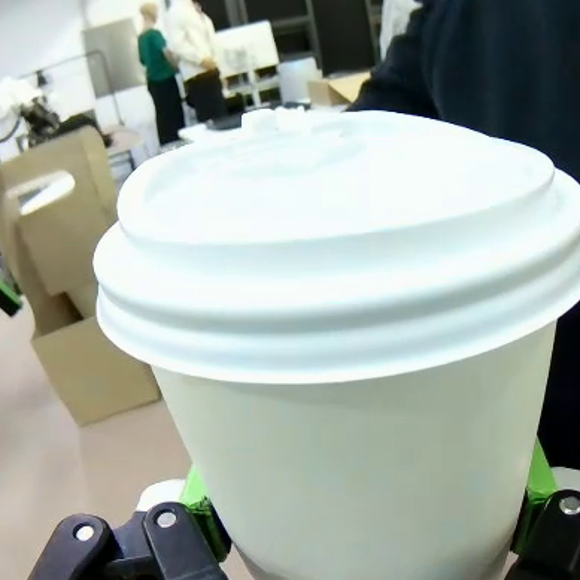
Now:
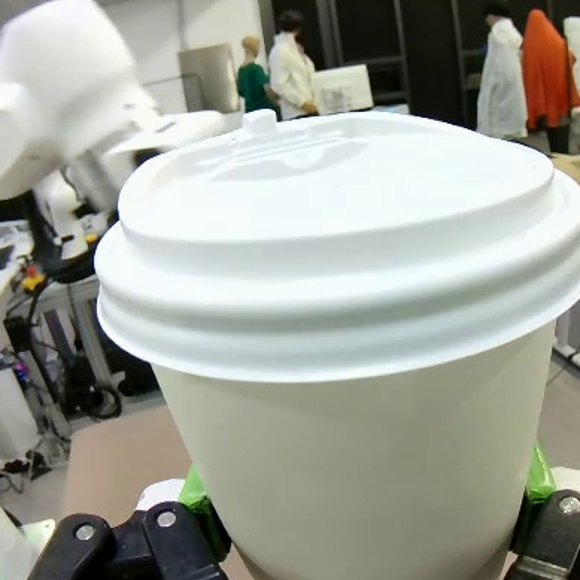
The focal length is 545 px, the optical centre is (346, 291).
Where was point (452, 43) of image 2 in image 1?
[361, 0]
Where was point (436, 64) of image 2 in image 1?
[344, 22]
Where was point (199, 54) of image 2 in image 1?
[102, 31]
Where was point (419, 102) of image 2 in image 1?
[329, 59]
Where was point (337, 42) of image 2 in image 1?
[241, 5]
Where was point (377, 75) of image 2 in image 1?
[286, 36]
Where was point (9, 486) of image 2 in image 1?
out of view
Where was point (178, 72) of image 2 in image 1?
[81, 50]
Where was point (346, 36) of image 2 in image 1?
out of view
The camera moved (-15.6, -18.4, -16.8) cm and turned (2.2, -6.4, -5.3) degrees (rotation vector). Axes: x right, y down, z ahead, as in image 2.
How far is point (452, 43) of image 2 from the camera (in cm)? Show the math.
In image 1: (361, 0)
Lens distortion: too large to triangulate
Depth ≈ 627.2 cm
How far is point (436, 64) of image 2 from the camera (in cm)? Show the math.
In image 1: (344, 22)
Lens distortion: too large to triangulate
Depth ≈ 631.2 cm
